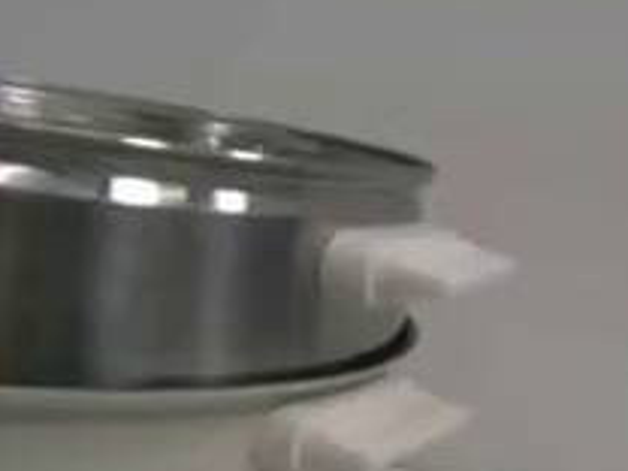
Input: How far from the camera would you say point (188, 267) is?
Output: Around 314 mm.
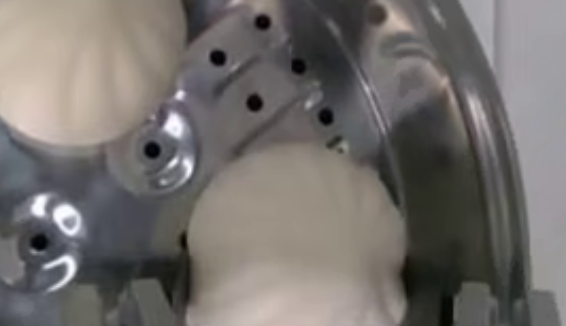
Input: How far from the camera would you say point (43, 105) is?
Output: Around 224 mm.
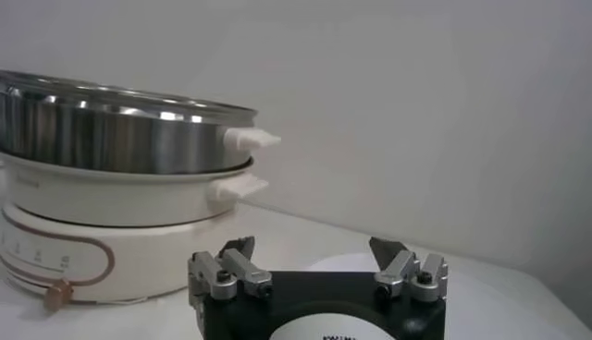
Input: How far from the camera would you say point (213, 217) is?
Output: Around 369 mm.
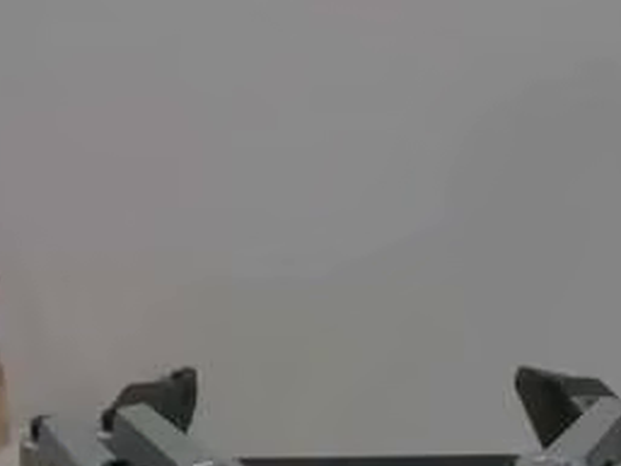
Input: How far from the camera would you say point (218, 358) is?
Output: Around 766 mm.
